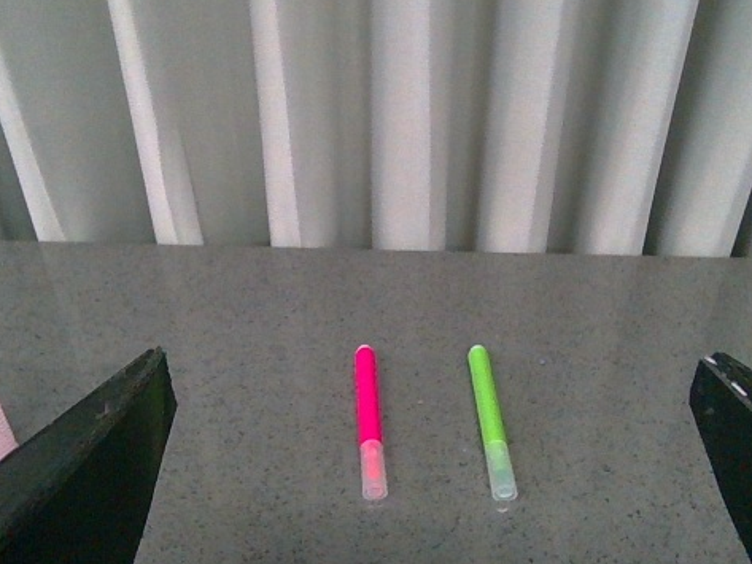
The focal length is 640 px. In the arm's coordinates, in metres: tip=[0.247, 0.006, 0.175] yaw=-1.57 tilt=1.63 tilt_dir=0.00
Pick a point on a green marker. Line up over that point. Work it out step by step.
Green marker: pixel (493, 439)
Spot straight below the gripper: below the image
Offset right in the image ≈ 0.067 m
Offset up in the image ≈ 0.233 m
Image right, in the arm's axes = (cos(yaw), sin(yaw)) = (cos(-1.57), sin(-1.57)) = (0.001, -1.000)
Image up, in the arm's axes = (-sin(yaw), cos(yaw)) = (1.000, 0.001)
Move = offset right × image right + offset up × image up = 0.067 × (0.001, -1.000) + 0.233 × (1.000, 0.001) = (0.233, -0.067) m
New position = tip + move = (0.247, 0.006) + (0.233, -0.067) = (0.480, -0.061) m
Length of the move = √(0.233² + (-0.067)²) = 0.242 m
Lined up already (within 0.02 m)? 0.242 ≥ 0.02, so no
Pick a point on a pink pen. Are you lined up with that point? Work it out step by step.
Pink pen: pixel (371, 428)
Spot straight below the gripper: below the image
Offset right in the image ≈ -0.014 m
Offset up in the image ≈ 0.241 m
Image right, in the arm's axes = (cos(yaw), sin(yaw)) = (cos(-1.57), sin(-1.57)) = (0.001, -1.000)
Image up, in the arm's axes = (-sin(yaw), cos(yaw)) = (1.000, 0.001)
Move = offset right × image right + offset up × image up = -0.014 × (0.001, -1.000) + 0.241 × (1.000, 0.001) = (0.241, 0.014) m
New position = tip + move = (0.247, 0.006) + (0.241, 0.014) = (0.488, 0.020) m
Length of the move = √(0.241² + 0.014²) = 0.241 m
Lined up (within 0.02 m)? 0.241 ≥ 0.02, so no
